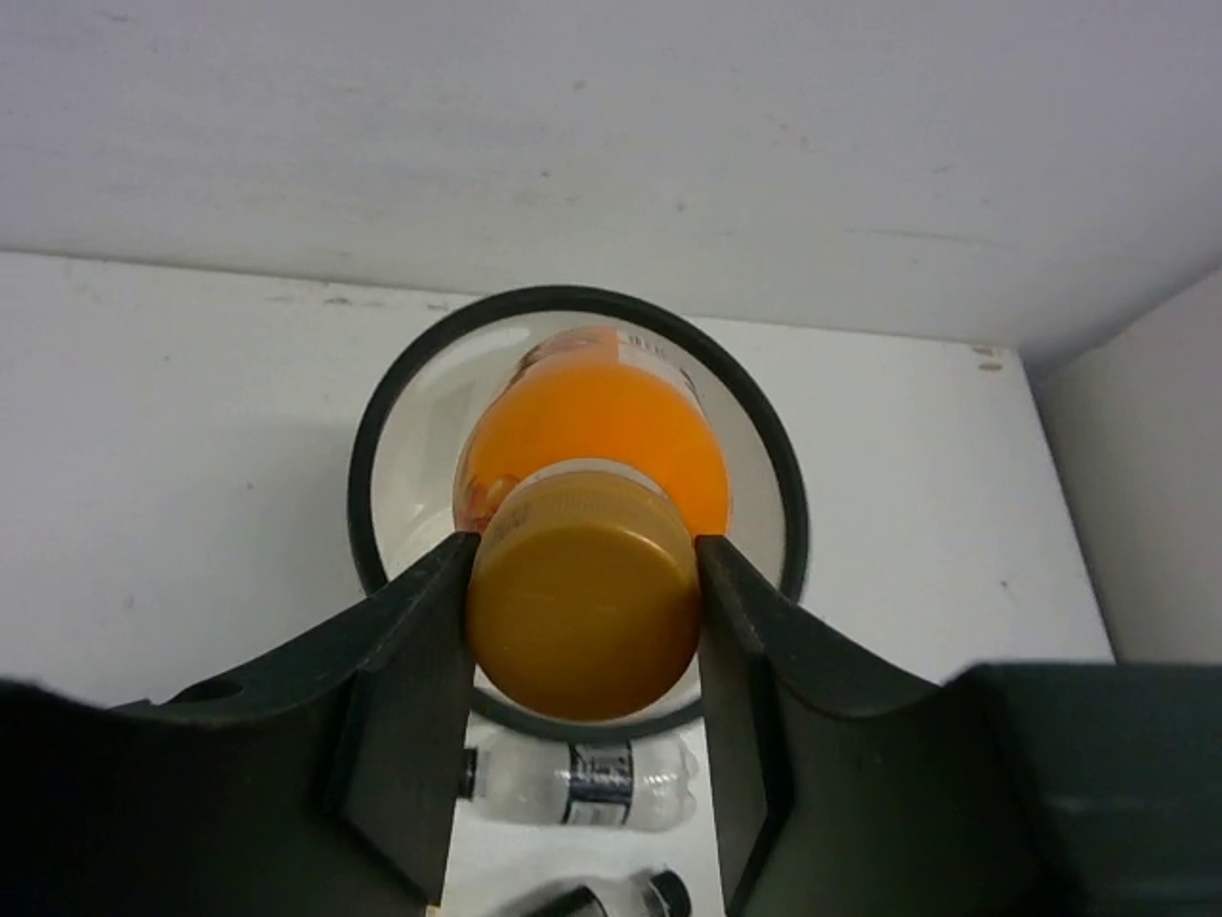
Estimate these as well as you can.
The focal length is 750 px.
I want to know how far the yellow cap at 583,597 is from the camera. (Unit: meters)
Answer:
0.122 m
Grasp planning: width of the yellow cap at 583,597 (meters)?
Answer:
0.038 m
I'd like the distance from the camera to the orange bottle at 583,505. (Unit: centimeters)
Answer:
12.3 cm
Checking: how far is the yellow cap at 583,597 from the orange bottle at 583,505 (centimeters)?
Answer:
1.5 cm
